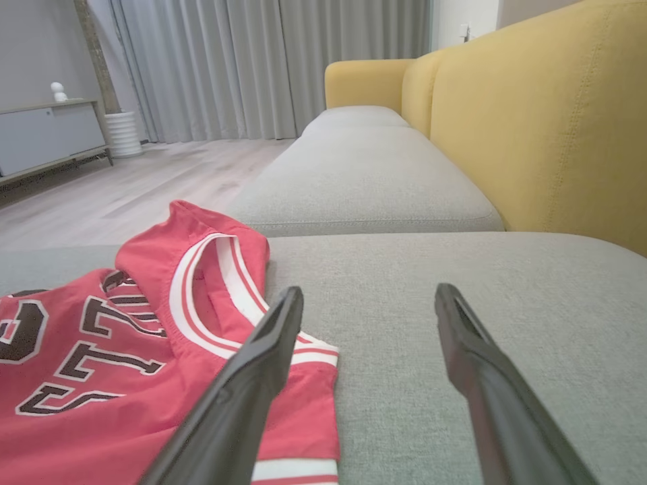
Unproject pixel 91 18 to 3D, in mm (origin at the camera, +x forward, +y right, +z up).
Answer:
(3046, -1917, 1863)

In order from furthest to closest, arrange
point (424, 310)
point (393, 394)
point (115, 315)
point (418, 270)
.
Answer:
1. point (418, 270)
2. point (424, 310)
3. point (115, 315)
4. point (393, 394)

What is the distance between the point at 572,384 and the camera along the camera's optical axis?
0.19 meters

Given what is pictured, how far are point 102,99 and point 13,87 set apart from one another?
704 millimetres

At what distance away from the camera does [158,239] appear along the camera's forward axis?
12.21 inches

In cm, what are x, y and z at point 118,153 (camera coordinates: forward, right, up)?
(315.6, -177.2, 76.4)

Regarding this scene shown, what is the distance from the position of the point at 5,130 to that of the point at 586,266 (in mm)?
2799

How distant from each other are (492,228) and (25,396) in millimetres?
624

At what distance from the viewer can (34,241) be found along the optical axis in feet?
5.13

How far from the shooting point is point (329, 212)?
2.014 feet

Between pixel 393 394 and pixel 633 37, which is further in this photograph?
pixel 633 37

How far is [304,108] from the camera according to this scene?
142.68 inches

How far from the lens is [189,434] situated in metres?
0.06

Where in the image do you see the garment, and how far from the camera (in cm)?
(67, 376), 21.4 cm

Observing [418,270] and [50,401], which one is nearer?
[50,401]

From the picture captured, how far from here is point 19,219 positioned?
1.88 metres

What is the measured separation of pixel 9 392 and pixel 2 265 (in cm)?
31.7

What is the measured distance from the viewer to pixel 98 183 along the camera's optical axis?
2.44m

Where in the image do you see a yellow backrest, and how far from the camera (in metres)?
[573, 121], 0.462 metres
